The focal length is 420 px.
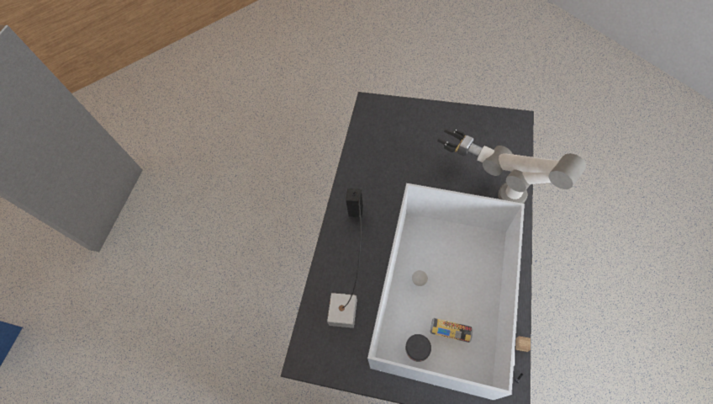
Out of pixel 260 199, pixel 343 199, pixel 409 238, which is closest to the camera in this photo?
pixel 409 238

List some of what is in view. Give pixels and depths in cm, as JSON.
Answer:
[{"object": "can", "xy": [451, 330], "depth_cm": 137.9}, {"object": "ball", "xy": [419, 278], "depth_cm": 146.8}, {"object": "cube", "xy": [523, 343], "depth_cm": 136.1}]

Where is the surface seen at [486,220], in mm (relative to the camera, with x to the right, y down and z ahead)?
(483, 70, 1550)

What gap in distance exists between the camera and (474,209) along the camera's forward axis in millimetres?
1502

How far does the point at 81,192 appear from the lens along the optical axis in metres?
2.450

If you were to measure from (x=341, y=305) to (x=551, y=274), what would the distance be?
1518mm

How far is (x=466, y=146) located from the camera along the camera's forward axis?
5.329ft

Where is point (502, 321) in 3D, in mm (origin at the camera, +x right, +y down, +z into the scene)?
(479, 391, 1369)

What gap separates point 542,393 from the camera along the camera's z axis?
2110mm

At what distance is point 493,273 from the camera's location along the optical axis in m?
1.516

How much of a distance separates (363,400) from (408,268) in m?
0.994

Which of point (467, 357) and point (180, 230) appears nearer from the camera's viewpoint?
point (467, 357)

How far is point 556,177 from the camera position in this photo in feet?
4.427

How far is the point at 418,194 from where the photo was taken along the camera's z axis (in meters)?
1.506

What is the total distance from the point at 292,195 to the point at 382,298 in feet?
5.281

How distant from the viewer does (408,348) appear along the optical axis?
1376 millimetres

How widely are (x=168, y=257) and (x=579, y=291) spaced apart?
96.49 inches

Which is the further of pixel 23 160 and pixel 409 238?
pixel 23 160
